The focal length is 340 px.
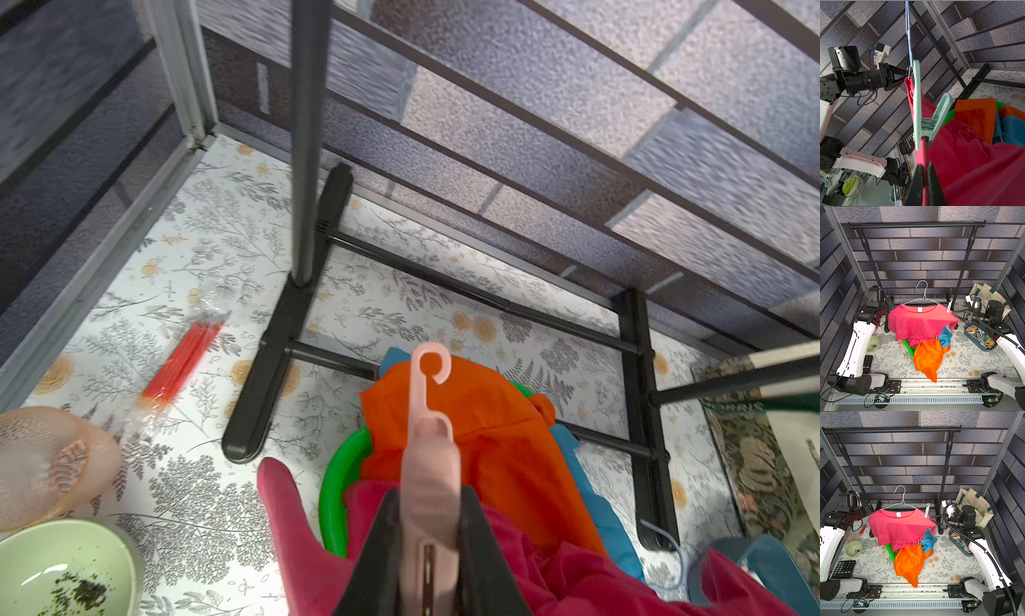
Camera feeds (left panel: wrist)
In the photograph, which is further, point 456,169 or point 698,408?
point 698,408

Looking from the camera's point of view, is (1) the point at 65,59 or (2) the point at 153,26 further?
(2) the point at 153,26

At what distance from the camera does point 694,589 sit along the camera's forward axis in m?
0.47

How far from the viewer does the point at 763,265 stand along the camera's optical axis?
0.52 m

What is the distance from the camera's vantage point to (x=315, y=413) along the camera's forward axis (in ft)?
1.36

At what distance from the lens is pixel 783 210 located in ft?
1.46

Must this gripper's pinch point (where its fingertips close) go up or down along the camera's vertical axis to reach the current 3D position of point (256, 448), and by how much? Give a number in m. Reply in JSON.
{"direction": "down", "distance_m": 0.086}

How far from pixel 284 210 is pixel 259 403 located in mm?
260

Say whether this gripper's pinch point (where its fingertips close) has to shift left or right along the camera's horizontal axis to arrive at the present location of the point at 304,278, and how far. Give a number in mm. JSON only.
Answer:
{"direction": "left", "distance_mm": 127}

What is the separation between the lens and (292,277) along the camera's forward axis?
0.41 m

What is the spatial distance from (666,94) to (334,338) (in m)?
0.47

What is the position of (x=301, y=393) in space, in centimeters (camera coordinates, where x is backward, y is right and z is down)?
(-41.7, -12.8, 9.6)

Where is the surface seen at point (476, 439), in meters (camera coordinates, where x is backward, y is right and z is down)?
(-0.335, 0.066, 0.120)

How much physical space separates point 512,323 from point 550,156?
23.4 cm

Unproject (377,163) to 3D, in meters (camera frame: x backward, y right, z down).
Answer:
(-0.539, -0.049, -0.210)

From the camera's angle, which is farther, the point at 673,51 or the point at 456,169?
the point at 456,169

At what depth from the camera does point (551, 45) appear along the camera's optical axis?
0.36 meters

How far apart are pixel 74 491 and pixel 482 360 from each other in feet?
1.42

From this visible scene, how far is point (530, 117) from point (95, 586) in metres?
0.62

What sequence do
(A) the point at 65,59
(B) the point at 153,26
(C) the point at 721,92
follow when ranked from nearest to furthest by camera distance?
(A) the point at 65,59, (C) the point at 721,92, (B) the point at 153,26

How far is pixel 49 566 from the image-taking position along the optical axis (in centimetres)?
29.5

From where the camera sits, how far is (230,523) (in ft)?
1.16

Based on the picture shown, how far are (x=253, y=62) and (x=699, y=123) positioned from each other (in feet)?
1.81

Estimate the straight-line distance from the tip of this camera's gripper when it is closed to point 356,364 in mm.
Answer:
328

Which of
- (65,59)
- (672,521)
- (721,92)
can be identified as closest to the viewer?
(65,59)

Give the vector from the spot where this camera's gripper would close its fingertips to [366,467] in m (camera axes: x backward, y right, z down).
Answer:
(-0.229, -0.044, 0.089)

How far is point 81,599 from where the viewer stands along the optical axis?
0.30 m
